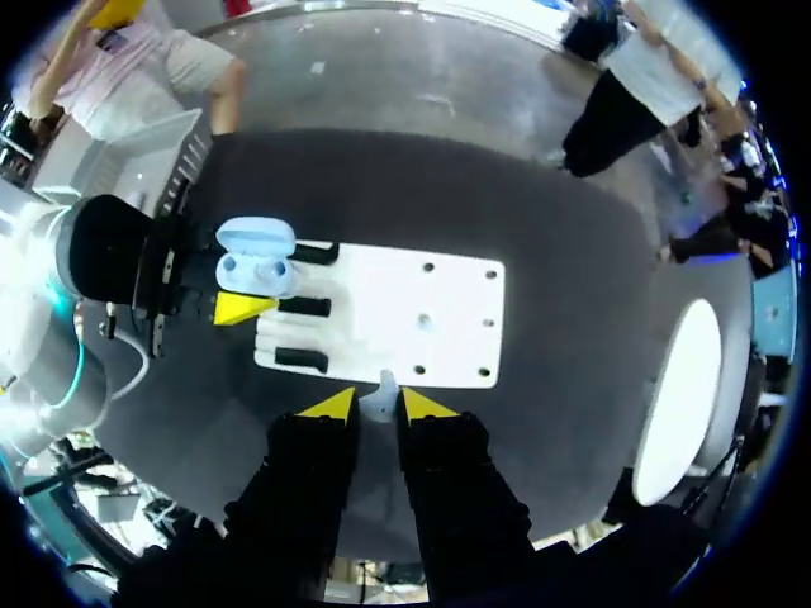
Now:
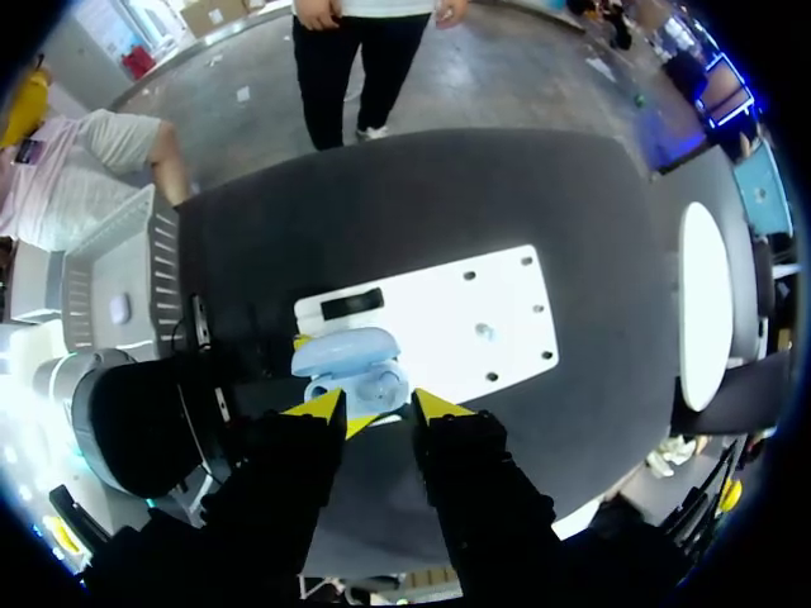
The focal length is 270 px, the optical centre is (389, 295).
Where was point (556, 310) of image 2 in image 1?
[508, 334]
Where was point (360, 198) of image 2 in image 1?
[359, 173]
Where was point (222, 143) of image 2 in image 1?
[281, 105]
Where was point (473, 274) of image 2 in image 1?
[432, 266]
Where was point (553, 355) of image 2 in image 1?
[490, 375]
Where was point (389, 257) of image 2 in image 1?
[363, 228]
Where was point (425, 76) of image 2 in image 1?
[490, 108]
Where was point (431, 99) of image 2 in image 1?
[485, 129]
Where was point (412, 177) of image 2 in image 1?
[411, 170]
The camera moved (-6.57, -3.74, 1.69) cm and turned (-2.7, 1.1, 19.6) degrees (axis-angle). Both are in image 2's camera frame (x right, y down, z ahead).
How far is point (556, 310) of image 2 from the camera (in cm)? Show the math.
In image 1: (508, 334)
Lens distortion: too large to triangulate
Depth ≈ 29.6 cm
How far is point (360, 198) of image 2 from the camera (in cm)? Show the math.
In image 1: (359, 173)
Lens distortion: too large to triangulate
Depth ≈ 30.3 cm
